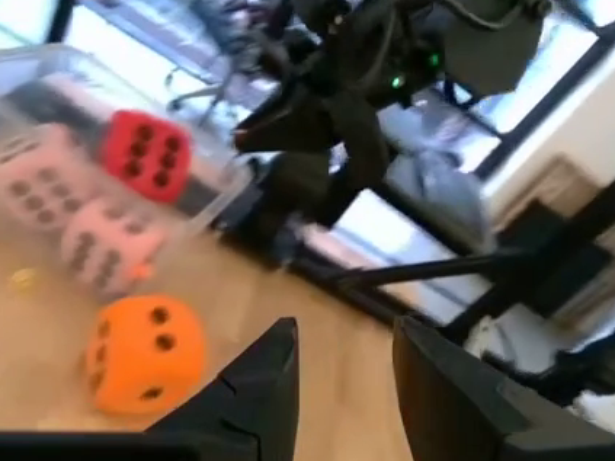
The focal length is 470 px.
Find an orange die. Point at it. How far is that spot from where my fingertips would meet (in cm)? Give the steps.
Where the fingertips would meet: pixel (341, 340), depth ≈ 11.0 cm
Orange die: pixel (144, 354), depth ≈ 38.5 cm
Forward = object depth − fingertip depth = 38.5 − 11.0 = 27.5 cm
Right of the fingertips ≈ -13.5 cm
Down from the fingertips ≈ 6.0 cm
Total distance = √(forward² + right² + down²) = √(27.5² + (-13.5)² + 6.0²) = 31.2 cm
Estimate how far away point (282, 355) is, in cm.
8.5
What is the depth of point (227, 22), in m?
2.440
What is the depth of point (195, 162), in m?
0.508
